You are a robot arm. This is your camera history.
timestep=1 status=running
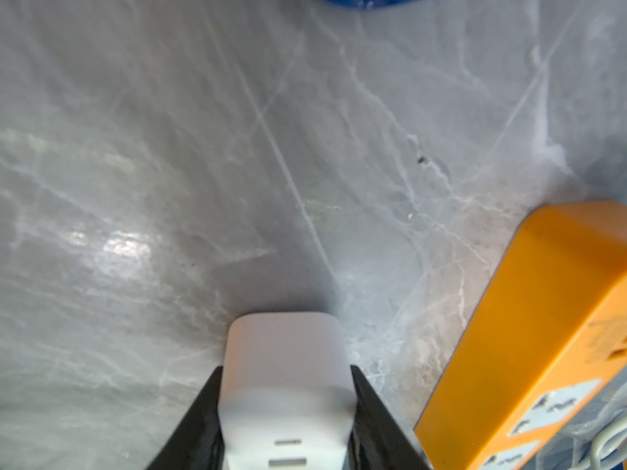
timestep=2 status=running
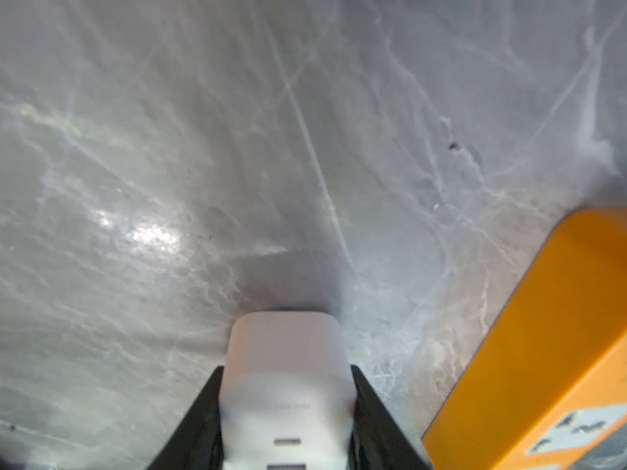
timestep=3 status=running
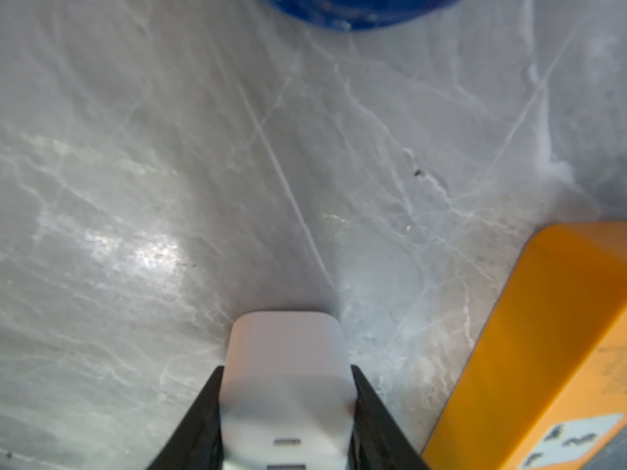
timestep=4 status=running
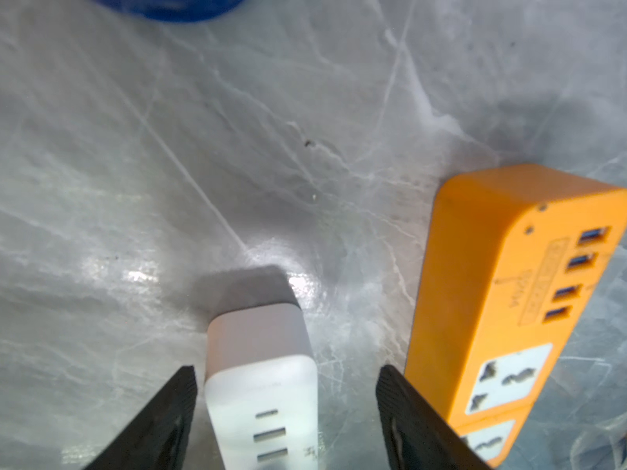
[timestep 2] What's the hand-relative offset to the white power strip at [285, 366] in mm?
Left: 1 millimeter, up: 22 millimeters, back: 11 millimeters
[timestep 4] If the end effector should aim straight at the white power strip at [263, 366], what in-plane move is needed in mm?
Left: 9 millimeters, up: 11 millimeters
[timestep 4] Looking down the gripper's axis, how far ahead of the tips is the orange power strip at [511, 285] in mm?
8 millimeters
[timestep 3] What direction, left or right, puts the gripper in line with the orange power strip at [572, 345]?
Right
